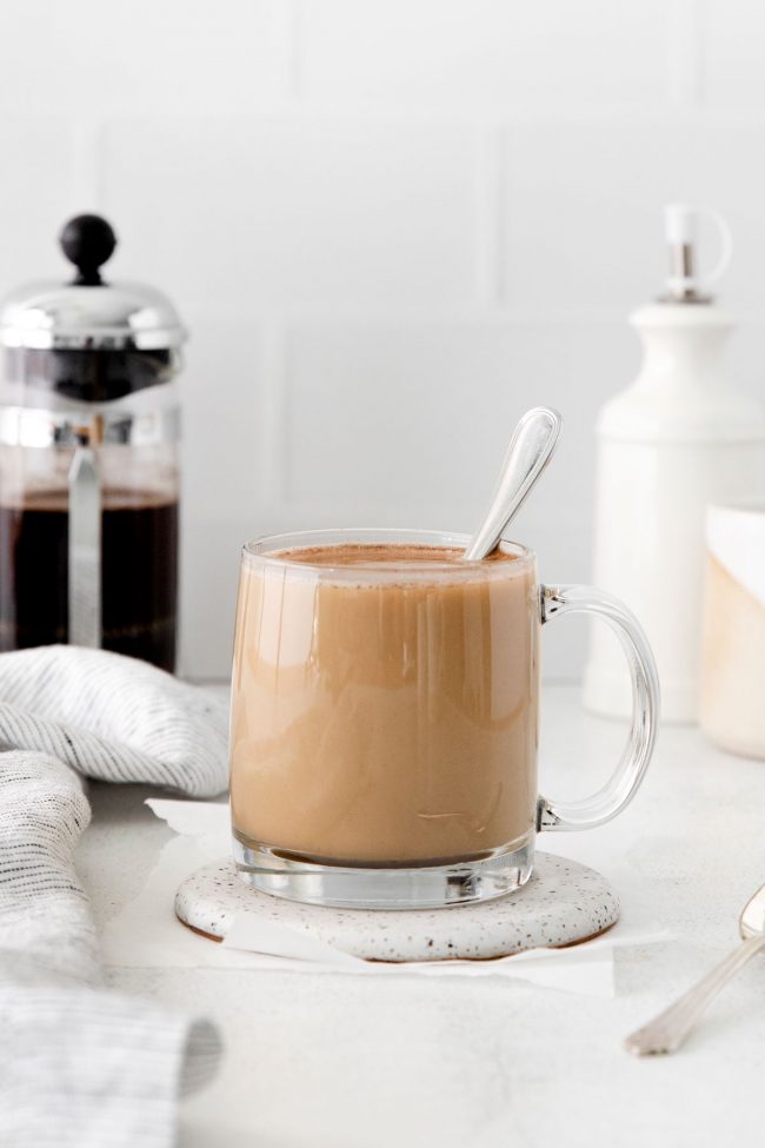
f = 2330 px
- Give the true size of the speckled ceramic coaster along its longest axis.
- In real life, the speckled ceramic coaster is about 11.8 cm long.
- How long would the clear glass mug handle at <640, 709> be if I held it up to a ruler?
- At full length, the clear glass mug handle at <640, 709> measures close to 6.4 cm.
